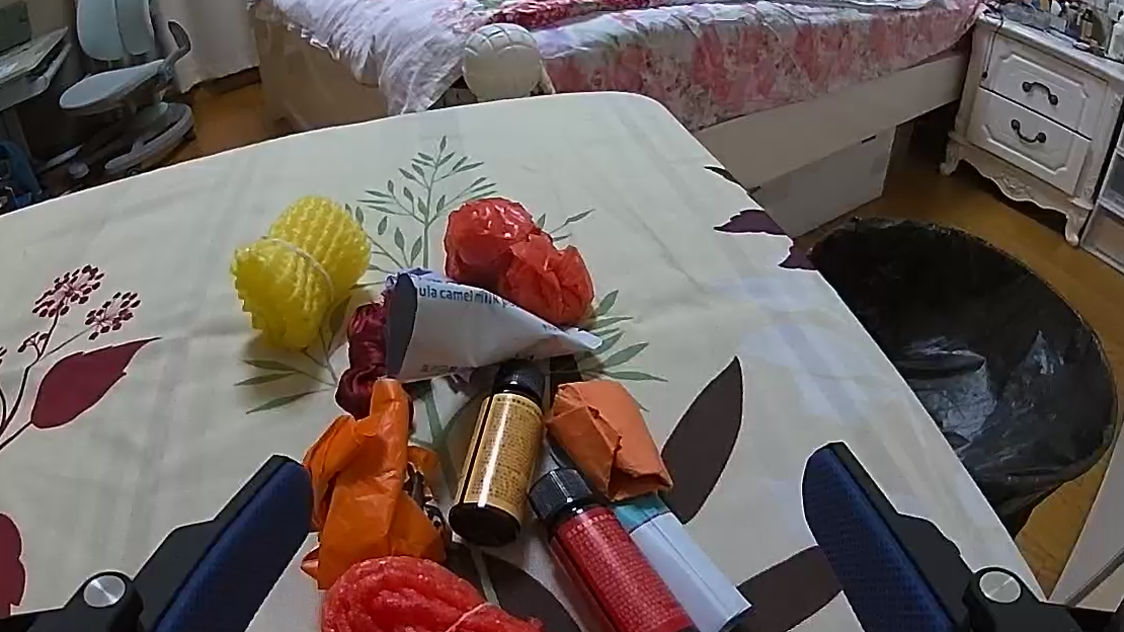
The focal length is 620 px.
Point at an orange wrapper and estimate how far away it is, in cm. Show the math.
Pixel: (608, 436)
Endpoints: (570, 458), (645, 422)
Size in pixels = √((645 − 570)² + (458 − 422)²) = 83 px
True size ≈ 2.9 cm
Depth = focal length × true size ÷ size in pixels = 620 × 2.9 ÷ 83 = 21.7 cm
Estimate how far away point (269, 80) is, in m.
2.10
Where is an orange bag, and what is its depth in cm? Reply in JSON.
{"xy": [365, 486], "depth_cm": 17.7}
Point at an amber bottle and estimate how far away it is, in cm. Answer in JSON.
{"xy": [501, 456], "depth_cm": 19.9}
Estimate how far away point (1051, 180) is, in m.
1.39
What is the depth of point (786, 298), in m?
0.30
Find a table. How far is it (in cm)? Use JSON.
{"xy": [90, 233], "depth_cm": 37.6}
